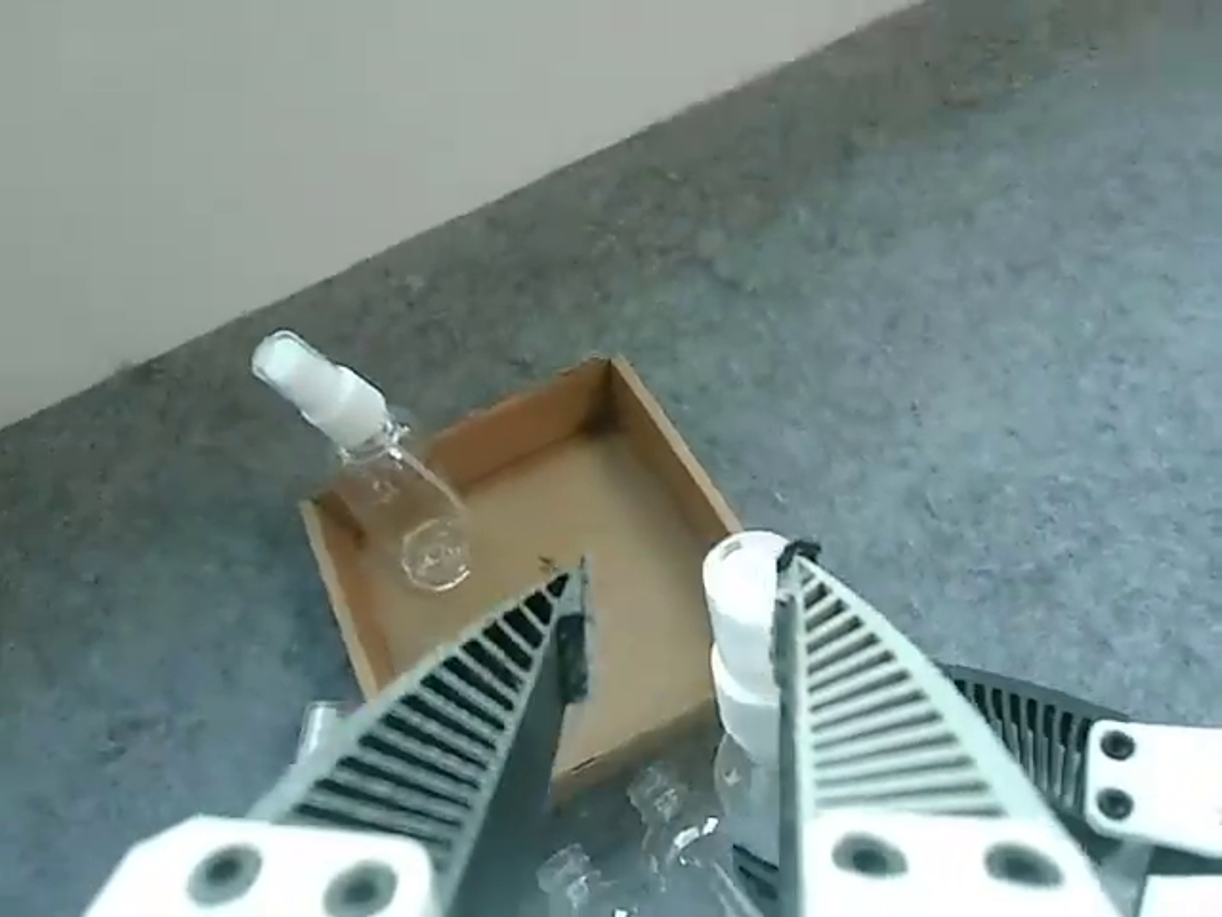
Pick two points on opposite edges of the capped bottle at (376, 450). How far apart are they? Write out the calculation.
True size ≈ 3.2 cm
Endpoints: (335, 480), (409, 428)
Size in the image = √((409 − 335)² + (480 − 428)²) = 90 px
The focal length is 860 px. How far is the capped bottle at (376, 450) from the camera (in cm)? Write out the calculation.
Distance = focal length × true size / size in the image = 860 × 3.2 / 90 = 30.6 cm
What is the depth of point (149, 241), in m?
0.43
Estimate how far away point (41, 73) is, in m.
0.36
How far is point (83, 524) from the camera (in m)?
0.42
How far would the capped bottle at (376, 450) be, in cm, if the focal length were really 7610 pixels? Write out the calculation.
Distance = focal length × true size / size in the image = 7610 × 3.2 / 90 = 270.6 cm
